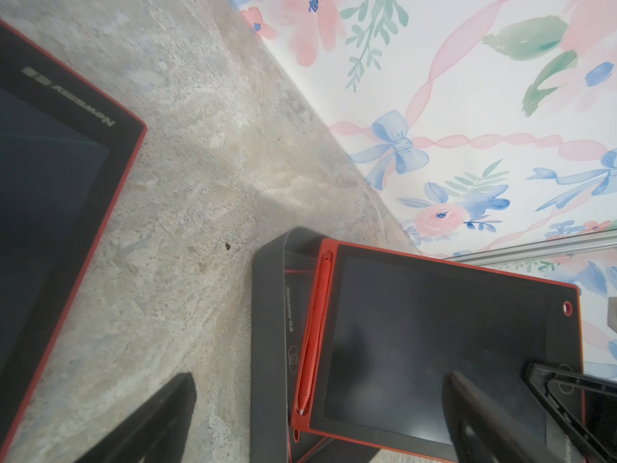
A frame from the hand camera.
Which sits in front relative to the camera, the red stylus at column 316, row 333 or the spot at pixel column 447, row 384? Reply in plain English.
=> Weighing the red stylus at column 316, row 333 against the spot at pixel column 447, row 384 for camera distance, the nearer is the spot at pixel column 447, row 384.
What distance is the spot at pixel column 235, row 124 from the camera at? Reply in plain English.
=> The camera depth at the spot at pixel column 235, row 124 is 23.8 cm.
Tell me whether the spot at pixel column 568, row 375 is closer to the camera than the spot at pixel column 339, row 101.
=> Yep
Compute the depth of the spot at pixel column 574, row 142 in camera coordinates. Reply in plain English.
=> The camera is separated from the spot at pixel column 574, row 142 by 41.1 cm.
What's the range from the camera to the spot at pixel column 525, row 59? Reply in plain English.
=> The spot at pixel column 525, row 59 appears at a camera distance of 31.9 cm.
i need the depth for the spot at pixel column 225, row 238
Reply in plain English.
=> The spot at pixel column 225, row 238 lies at roughly 20.2 cm from the camera.
